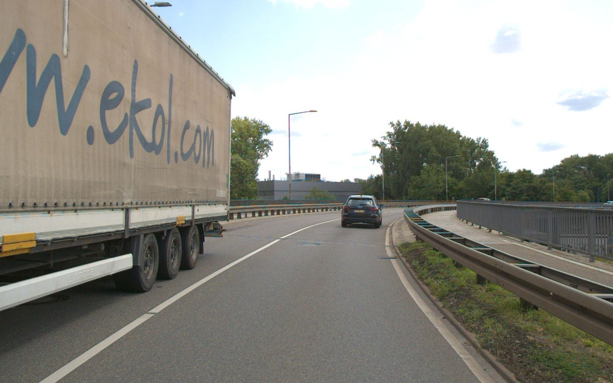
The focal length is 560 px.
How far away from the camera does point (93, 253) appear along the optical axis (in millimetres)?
6528

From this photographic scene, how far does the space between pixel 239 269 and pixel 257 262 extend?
1.29 m

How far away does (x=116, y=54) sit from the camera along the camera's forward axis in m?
7.05

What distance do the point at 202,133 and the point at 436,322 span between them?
20.4 ft

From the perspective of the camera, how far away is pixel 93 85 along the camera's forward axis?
645 cm

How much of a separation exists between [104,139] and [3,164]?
2.04m

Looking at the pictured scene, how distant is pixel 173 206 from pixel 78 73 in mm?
3659

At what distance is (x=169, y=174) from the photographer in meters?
9.08

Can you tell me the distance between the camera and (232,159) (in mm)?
14277

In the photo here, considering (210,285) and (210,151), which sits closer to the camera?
(210,285)

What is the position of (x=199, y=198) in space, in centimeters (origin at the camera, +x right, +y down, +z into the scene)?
(-209, 13, 1096)

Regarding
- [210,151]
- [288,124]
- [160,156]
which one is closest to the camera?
[160,156]

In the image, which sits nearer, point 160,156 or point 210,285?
point 160,156

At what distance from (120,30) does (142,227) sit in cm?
252

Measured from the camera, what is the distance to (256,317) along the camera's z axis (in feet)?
24.2

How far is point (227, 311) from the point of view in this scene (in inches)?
300

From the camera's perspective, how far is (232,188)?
46.9 ft

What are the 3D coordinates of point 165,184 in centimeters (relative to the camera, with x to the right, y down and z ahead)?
(-224, -11, 898)

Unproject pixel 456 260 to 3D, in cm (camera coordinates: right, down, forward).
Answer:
(253, 110, 940)

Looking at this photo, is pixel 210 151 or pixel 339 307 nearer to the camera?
pixel 339 307

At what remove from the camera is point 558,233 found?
1285 centimetres

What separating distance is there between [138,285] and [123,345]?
10.2ft

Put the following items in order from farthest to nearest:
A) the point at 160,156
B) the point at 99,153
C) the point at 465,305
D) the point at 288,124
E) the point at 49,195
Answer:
the point at 288,124 > the point at 160,156 > the point at 465,305 > the point at 99,153 > the point at 49,195
